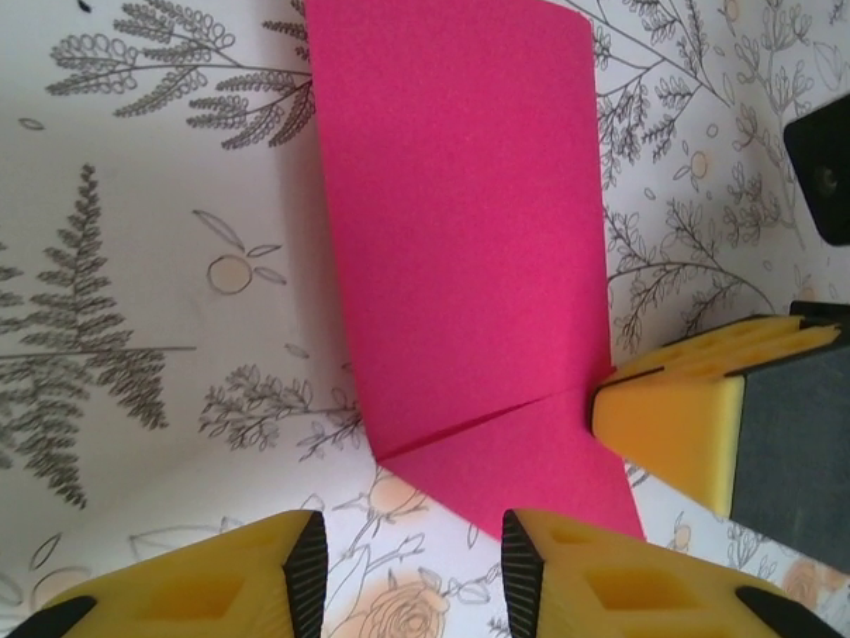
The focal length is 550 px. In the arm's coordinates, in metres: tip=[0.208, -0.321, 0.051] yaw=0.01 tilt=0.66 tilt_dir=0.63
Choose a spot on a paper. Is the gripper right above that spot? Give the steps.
Paper: at (460, 158)
Going straight down, the gripper lands at: (326, 471)
Gap right in the image ≈ 0.033 m
Gap up in the image ≈ 0.072 m
Image right, in the arm's axes = (cos(yaw), sin(yaw)) = (cos(0.01), sin(0.01)) = (1.000, 0.010)
Image up, in the arm's axes = (-sin(yaw), cos(yaw)) = (-0.010, 1.000)
Move = gap right × image right + gap up × image up = 0.033 × (1.000, 0.010) + 0.072 × (-0.010, 1.000) = (0.032, 0.072) m
Goal = tip + move = (0.208, -0.321) + (0.032, 0.072) = (0.240, -0.249) m
Distance to move = √(0.032² + 0.072²) = 0.079 m
Lined up (within 0.02 m)? 0.079 ≥ 0.02, so no
